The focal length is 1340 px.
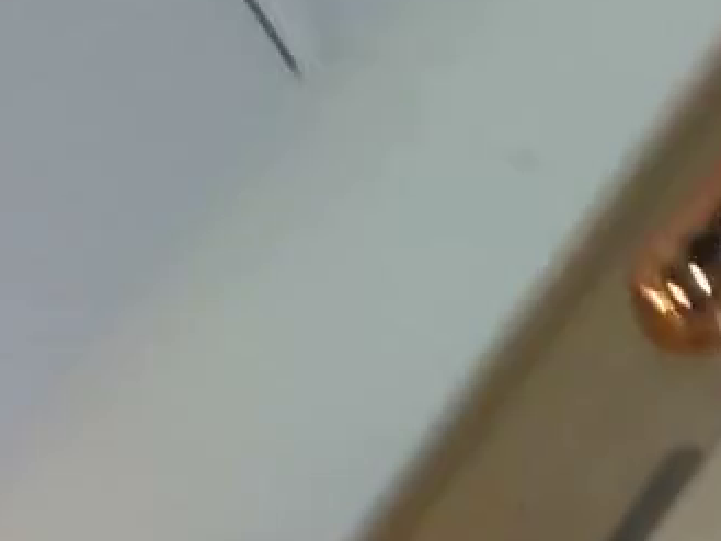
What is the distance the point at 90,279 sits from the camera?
0.490m

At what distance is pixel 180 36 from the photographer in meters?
0.444

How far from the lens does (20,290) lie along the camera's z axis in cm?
47.7

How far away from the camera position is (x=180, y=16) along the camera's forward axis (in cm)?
43.9

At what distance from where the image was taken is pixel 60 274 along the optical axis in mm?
481

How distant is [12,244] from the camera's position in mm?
463

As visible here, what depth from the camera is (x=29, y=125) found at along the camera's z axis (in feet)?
1.434

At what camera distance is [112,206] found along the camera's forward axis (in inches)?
18.67
